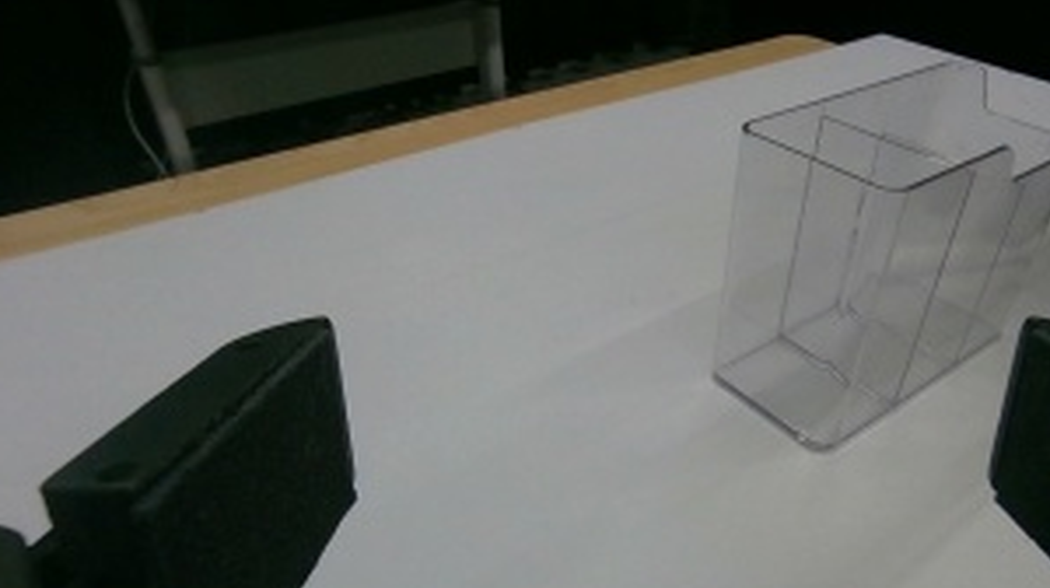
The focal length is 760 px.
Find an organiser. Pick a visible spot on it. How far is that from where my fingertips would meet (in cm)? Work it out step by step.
Where the fingertips would meet: at (687, 402), depth: about 11.2 cm
Organiser: at (883, 246), depth: about 22.2 cm
Forward = object depth - fingertip depth = 22.2 - 11.2 = 11.0 cm
Right of the fingertips: about 6.7 cm
Down from the fingertips: about -4.4 cm
Distance = sqrt(forward^2 + right^2 + down^2) = sqrt(11.0^2 + 6.7^2 + (-4.4)^2) = 13.6 cm
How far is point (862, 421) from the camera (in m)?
0.282
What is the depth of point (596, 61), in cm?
253.6
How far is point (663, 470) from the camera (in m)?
0.267
